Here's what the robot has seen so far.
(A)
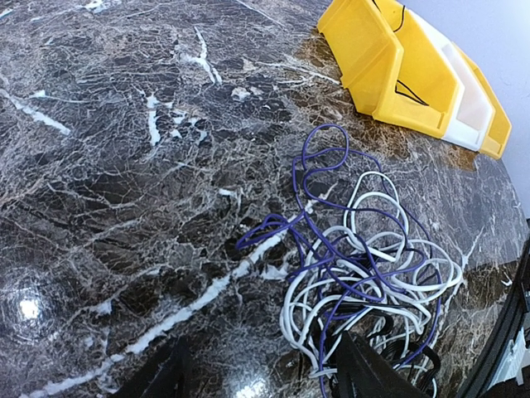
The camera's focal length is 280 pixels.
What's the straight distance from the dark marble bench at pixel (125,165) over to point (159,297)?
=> About 74 millimetres, straight-line.
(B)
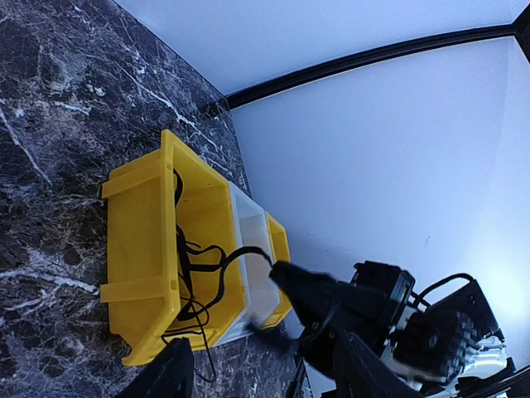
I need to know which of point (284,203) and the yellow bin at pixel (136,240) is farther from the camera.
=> My answer is point (284,203).
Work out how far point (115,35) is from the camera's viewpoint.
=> Around 290 millimetres.
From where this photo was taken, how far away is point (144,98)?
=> That's 333 millimetres.
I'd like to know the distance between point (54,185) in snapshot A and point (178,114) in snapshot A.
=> Straight line: 90 millimetres.
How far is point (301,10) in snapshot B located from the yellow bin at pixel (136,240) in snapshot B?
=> I'd say 516 millimetres.
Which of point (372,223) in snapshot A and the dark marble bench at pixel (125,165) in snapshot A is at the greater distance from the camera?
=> Point (372,223) in snapshot A, by depth.
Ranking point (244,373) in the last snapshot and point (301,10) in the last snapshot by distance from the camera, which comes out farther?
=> Point (301,10) in the last snapshot is the more distant one.
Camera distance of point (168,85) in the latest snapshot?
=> Point (168,85) in the latest snapshot sits about 406 millimetres away.
